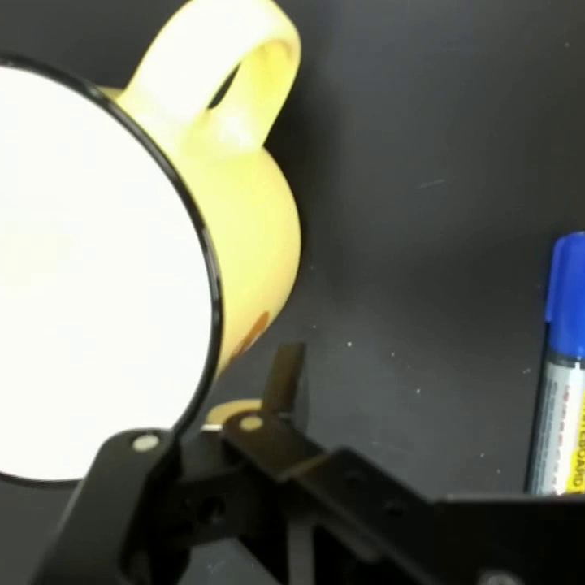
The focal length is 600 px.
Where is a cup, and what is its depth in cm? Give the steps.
Pixel: (68, 238)
Opposite edges: (68, 74), (68, 480)
Span in pixels = 480 - 74 = 406 px
True span ≈ 8.7 cm
Depth = focal length × true span / span in pixels = 600 × 8.7 / 406 = 12.9 cm
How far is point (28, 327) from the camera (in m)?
0.127
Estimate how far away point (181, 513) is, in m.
0.111
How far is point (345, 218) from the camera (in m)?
0.195
